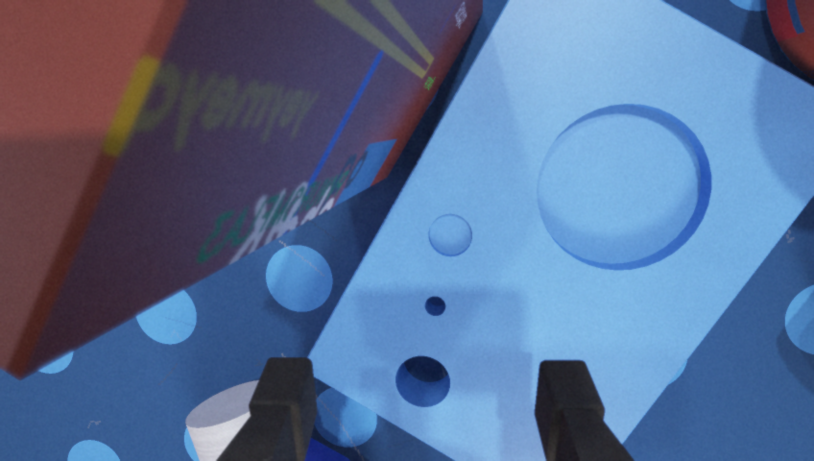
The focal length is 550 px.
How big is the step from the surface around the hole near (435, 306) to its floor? ~1.0 cm
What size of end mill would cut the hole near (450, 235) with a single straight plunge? ~1.4 cm
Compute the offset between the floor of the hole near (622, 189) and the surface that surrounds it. ~0.8 cm
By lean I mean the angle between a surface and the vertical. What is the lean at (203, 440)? ~74°
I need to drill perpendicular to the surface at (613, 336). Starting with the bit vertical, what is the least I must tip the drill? ~0°
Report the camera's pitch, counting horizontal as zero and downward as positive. ~76°
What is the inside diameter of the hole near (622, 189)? ~5.0 cm
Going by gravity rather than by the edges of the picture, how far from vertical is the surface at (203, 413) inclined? ~0°
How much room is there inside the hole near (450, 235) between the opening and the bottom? ~0.3 cm
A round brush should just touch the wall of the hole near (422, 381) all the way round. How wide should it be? ~1.9 cm
